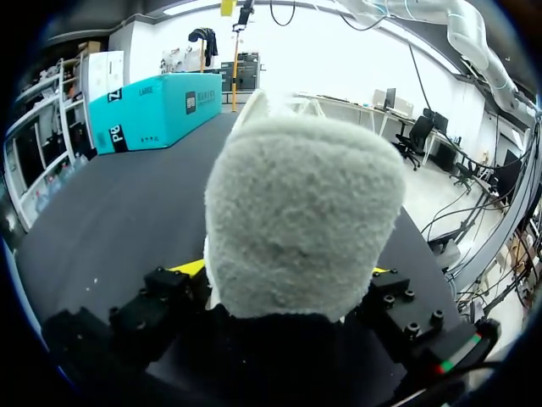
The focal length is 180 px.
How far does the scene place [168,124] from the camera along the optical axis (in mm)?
293

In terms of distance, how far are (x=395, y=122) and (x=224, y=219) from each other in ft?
12.541

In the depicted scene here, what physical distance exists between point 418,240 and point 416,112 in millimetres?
4198

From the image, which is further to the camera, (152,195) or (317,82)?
(317,82)

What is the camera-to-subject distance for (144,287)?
9.8 cm

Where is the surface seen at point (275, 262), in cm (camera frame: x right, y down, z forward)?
(0.0, 1.9, 5.1)

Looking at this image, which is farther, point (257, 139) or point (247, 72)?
point (247, 72)

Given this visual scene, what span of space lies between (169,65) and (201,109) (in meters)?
3.152

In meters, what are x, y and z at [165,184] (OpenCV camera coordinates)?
(-0.148, -0.020, 0.208)

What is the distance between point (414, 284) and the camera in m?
0.113

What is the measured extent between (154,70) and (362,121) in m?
4.017

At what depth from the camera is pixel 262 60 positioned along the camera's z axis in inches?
89.16

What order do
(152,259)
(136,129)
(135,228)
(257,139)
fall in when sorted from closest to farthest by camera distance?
(257,139) < (152,259) < (135,228) < (136,129)

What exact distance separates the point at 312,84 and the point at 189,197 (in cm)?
312.8

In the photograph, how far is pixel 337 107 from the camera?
277.7cm

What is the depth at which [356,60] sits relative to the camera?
217.3 centimetres

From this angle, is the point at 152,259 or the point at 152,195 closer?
the point at 152,259

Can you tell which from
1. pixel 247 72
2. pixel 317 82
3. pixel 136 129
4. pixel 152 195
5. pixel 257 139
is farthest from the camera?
pixel 317 82

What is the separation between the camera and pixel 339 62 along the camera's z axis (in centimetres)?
223.6

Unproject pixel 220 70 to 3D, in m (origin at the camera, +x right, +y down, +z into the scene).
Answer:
(-0.824, -1.942, 2.094)

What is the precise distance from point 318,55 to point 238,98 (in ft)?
5.147

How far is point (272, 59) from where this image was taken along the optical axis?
225.9 cm

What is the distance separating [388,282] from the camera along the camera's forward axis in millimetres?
62
